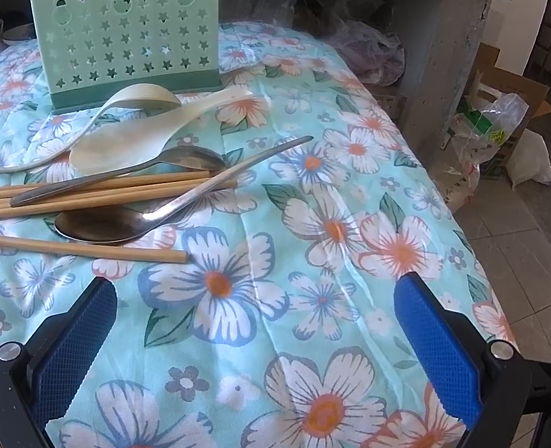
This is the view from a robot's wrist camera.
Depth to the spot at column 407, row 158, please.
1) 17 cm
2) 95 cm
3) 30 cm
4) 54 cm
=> 3) 30 cm
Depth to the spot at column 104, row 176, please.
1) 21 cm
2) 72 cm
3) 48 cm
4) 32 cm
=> 1) 21 cm
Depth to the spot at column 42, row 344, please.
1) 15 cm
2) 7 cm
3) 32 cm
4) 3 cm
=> 2) 7 cm
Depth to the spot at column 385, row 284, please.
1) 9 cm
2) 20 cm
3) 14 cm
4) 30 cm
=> 2) 20 cm
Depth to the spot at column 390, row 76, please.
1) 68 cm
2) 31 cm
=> 1) 68 cm
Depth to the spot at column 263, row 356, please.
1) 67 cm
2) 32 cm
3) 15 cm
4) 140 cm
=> 3) 15 cm
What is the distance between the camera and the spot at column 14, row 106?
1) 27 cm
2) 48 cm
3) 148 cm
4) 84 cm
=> 1) 27 cm
